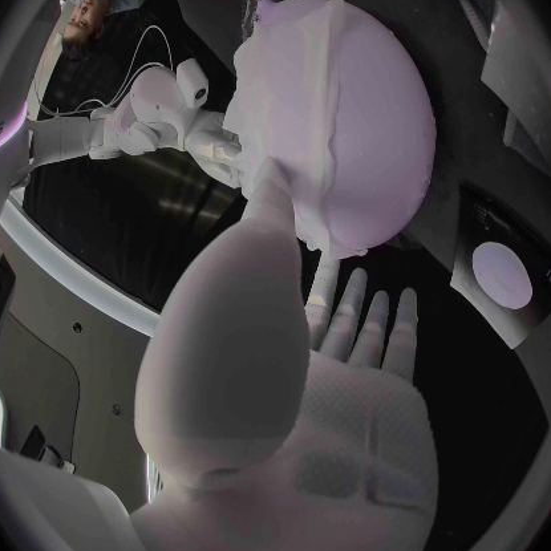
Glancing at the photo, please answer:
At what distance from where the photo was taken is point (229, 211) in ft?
4.22

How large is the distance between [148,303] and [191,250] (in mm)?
676

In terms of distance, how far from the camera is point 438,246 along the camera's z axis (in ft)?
0.67

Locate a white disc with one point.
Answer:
[503,274]

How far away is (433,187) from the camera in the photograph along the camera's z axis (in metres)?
0.15

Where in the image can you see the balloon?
(365, 117)

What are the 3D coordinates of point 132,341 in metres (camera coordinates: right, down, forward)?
(-1.247, 0.480, 1.274)

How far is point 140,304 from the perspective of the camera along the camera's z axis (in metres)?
1.43

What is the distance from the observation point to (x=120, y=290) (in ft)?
4.25

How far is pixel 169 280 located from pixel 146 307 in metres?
0.33

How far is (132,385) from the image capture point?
111.0 centimetres

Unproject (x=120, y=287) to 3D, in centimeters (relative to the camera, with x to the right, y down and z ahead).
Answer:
(-140.8, 10.5, 130.8)

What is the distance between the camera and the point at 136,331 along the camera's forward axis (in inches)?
52.96

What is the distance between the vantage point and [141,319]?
4.606ft
